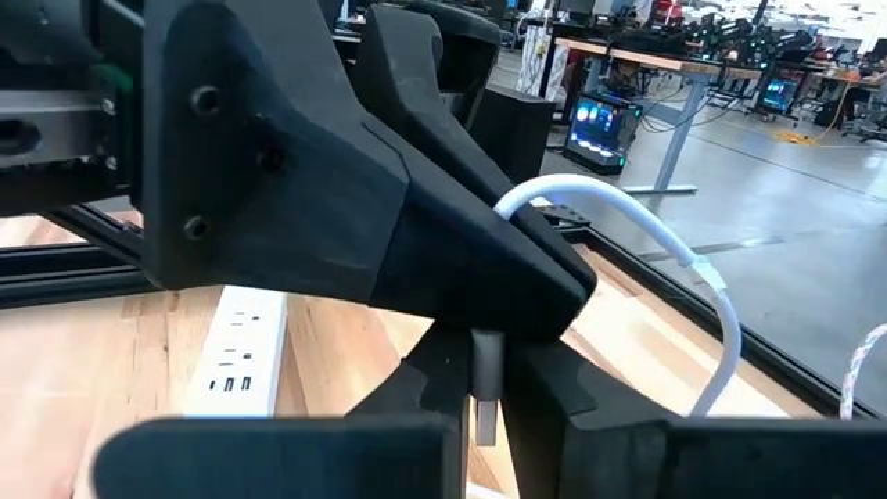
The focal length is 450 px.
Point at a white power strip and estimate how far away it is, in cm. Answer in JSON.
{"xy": [232, 388], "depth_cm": 28.1}
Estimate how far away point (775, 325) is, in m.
1.87
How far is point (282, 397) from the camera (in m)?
0.33
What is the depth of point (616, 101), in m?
3.31
